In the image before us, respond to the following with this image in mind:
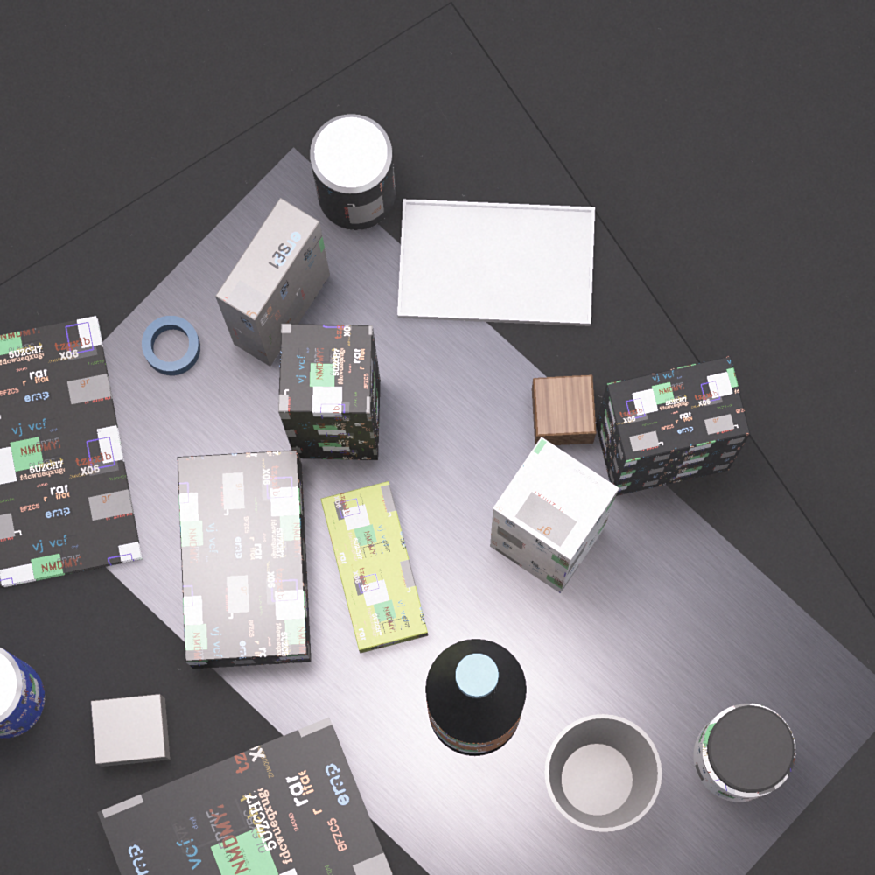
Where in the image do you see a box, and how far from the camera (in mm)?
(551, 514), 1974 mm

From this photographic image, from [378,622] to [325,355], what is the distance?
0.26 metres

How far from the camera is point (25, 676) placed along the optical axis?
206.4 cm

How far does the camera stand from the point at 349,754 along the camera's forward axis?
84.48 inches

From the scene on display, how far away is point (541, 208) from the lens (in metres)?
2.22

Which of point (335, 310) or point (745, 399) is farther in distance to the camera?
point (745, 399)

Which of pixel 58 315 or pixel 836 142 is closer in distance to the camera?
pixel 58 315

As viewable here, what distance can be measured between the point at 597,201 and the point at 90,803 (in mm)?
1022

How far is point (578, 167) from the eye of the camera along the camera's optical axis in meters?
2.88

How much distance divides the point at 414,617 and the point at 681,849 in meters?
0.29

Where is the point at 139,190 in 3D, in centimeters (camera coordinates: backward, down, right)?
(-287.5, -27.0, -32.5)

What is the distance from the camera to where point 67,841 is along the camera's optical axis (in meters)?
2.13

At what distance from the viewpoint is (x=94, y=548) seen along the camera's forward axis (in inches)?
85.31

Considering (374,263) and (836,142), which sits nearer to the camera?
(374,263)

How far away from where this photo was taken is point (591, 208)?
7.274 ft

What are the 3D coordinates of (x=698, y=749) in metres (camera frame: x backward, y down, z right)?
(-2.091, 0.248, 0.207)

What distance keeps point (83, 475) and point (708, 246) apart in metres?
0.93

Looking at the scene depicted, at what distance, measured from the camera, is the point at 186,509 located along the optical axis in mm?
2120
